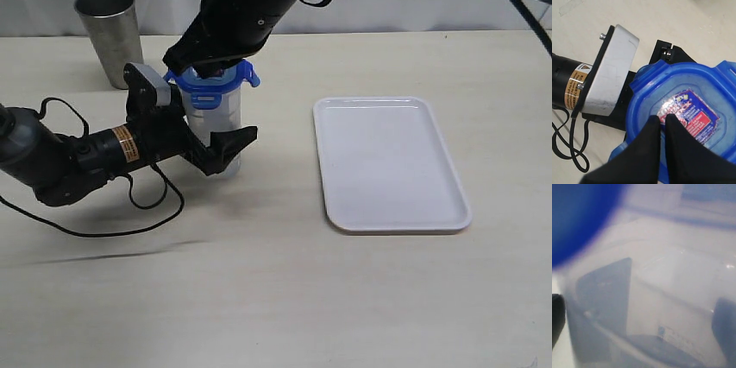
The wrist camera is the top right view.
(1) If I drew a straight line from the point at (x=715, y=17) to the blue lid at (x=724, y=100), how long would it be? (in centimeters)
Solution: ~26.1 cm
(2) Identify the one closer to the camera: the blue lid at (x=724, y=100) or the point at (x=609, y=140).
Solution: The blue lid at (x=724, y=100)
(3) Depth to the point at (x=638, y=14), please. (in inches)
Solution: ~14.4 in
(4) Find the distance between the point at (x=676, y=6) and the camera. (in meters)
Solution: ~0.357 m
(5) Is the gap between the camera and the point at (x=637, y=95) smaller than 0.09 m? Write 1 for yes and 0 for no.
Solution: 0
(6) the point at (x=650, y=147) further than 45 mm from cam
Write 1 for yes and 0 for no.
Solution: 1
